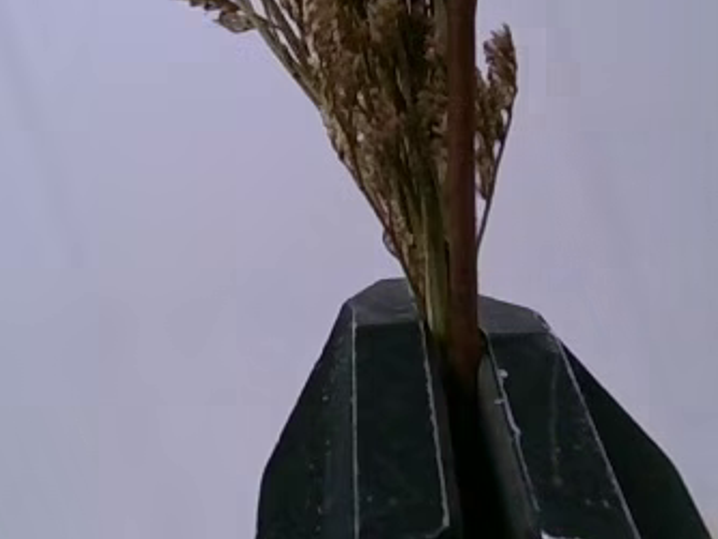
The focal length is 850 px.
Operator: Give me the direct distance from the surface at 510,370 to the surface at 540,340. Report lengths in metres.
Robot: 0.007 m
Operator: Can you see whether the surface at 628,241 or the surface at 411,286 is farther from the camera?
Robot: the surface at 628,241
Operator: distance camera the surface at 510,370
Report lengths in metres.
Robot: 0.075 m
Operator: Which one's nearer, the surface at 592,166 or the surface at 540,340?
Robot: the surface at 540,340
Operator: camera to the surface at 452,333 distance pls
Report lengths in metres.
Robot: 0.080 m
